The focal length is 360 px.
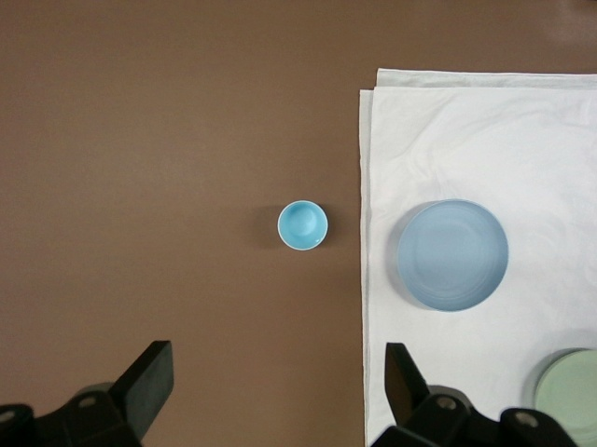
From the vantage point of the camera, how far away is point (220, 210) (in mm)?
628

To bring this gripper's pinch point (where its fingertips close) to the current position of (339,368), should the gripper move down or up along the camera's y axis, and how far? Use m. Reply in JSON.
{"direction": "down", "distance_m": 0.194}

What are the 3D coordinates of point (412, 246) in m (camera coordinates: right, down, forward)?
(0.195, 0.033, 0.634)

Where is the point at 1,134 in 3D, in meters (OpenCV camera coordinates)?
(-0.508, -0.158, 0.607)

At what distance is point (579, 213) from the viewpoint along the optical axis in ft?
2.101

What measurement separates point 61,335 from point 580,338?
0.941 metres

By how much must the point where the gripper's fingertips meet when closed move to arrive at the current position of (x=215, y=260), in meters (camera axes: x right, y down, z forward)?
(-0.140, -0.005, 0.470)

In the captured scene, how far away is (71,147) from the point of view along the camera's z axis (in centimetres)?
61.2

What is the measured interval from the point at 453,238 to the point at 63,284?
0.690 m

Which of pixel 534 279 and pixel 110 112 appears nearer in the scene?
pixel 110 112

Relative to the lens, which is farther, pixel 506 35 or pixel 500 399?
pixel 500 399

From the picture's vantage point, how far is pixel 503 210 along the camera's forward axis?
0.637m

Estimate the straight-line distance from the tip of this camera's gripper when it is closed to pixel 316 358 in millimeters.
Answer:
520

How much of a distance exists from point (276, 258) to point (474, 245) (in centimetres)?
35.0

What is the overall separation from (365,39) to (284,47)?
5.38 inches

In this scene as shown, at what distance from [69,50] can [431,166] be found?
0.643m

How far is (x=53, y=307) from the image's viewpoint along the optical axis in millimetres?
632

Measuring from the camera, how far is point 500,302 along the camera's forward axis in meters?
0.651

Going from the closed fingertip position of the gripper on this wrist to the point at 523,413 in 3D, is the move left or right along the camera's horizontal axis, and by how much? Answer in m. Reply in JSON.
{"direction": "right", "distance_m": 0.070}

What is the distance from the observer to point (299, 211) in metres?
0.616

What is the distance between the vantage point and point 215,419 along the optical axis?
0.655 metres

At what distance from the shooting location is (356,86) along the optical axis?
0.615 meters

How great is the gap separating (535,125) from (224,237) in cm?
57.9

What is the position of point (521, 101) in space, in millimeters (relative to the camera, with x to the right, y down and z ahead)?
(383, -220, 622)

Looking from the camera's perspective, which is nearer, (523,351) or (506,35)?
(506,35)
